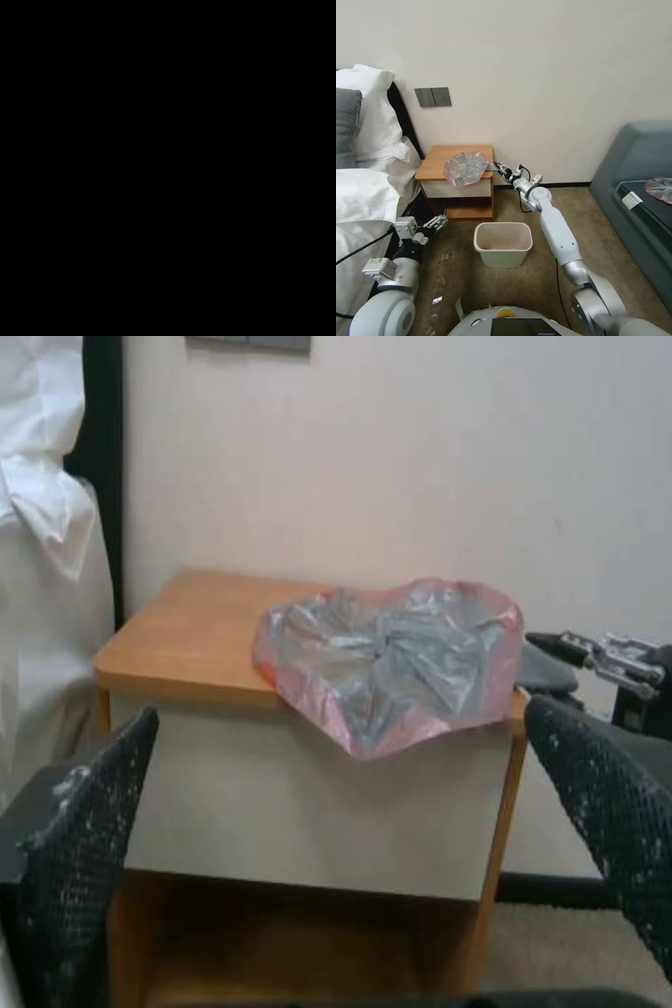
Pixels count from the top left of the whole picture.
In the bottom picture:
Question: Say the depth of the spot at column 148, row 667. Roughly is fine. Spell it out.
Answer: thirty-nine centimetres

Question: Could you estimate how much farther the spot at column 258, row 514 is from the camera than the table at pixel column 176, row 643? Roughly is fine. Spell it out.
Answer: twenty-four centimetres

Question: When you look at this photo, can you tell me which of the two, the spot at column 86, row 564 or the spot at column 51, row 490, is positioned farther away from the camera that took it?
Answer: the spot at column 86, row 564

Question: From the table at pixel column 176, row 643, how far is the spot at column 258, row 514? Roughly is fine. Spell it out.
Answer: twenty-nine centimetres

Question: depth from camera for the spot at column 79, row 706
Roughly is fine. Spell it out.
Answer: forty-seven centimetres

